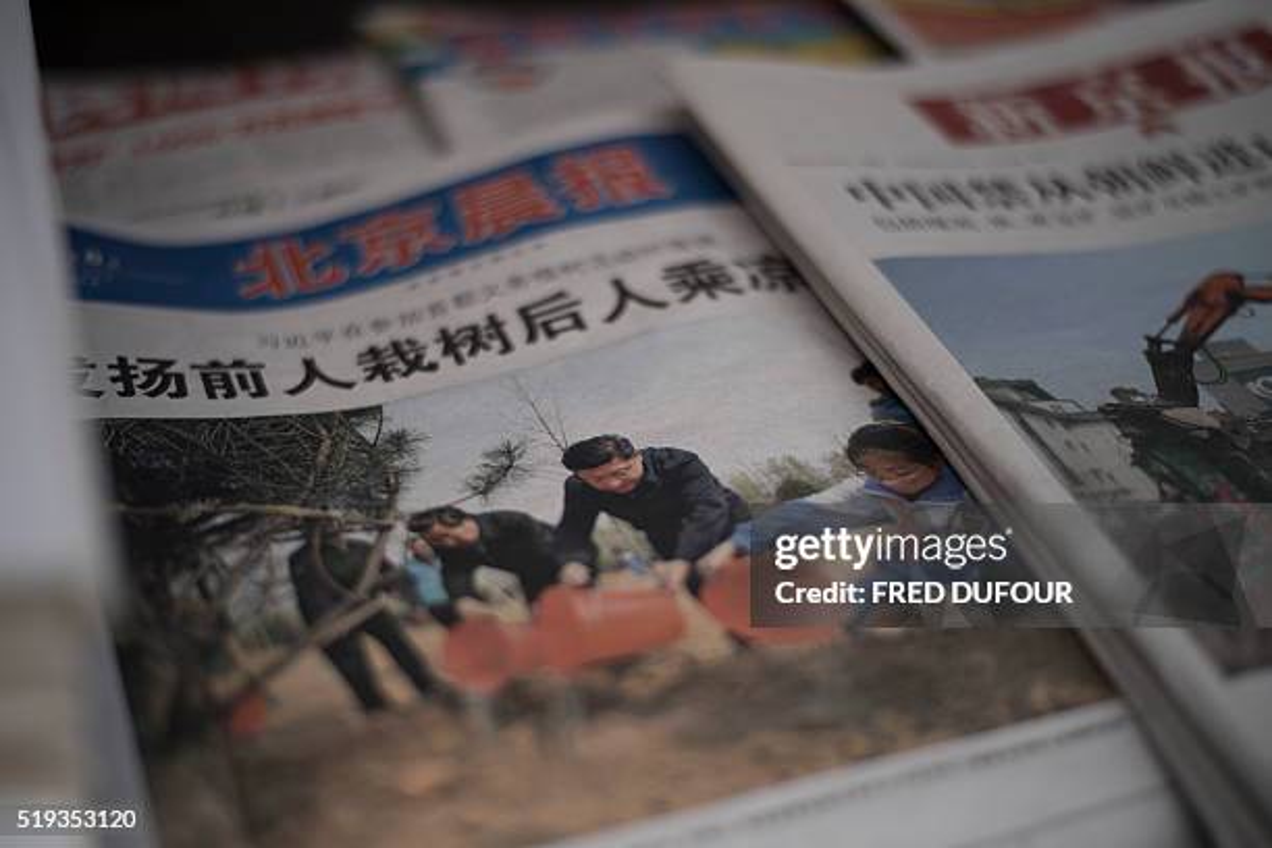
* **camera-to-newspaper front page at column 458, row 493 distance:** 60 centimetres
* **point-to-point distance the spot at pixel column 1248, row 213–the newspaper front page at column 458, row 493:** 33 centimetres
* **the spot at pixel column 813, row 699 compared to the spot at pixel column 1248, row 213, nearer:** the spot at pixel column 813, row 699
